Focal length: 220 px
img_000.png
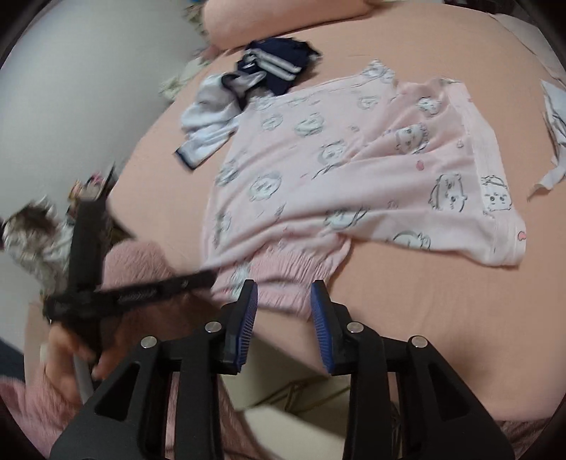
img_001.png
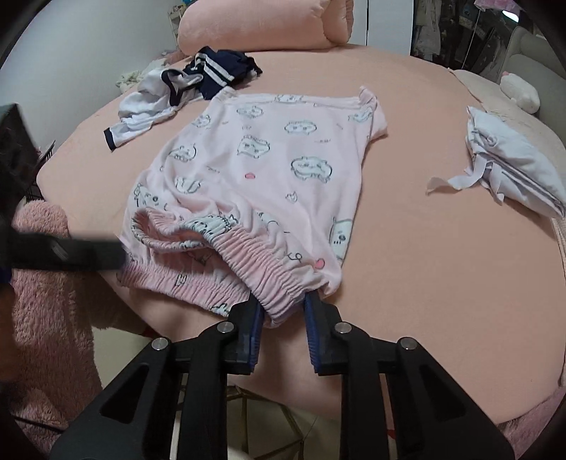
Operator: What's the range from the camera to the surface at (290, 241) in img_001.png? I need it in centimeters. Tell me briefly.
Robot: Around 15.3 cm.
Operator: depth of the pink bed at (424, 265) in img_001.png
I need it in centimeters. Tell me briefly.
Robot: Approximately 15.7 cm.
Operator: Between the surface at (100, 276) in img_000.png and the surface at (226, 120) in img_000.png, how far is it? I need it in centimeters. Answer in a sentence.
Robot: That's roughly 34.8 cm.
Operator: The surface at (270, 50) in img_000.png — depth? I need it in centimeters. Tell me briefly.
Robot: Estimated at 34.3 cm.
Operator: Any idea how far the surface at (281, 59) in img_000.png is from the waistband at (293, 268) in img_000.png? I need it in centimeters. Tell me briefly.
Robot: Looks like 41.4 cm.
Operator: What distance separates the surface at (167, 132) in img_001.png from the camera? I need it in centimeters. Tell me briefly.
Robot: About 30.4 cm from the camera.
